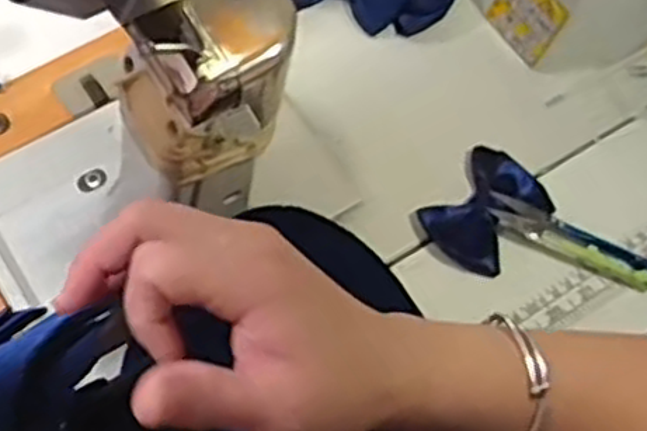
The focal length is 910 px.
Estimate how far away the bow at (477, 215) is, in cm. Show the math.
Endpoints: (524, 167), (445, 256)
Actual size: about 7.2 cm
Size in pixels = sqrt((524 - 445)^2 + (256 - 167)^2) = 119 px
Depth = focal length * actual size / size in pixels = 910 * 7.2 / 119 = 55.1 cm
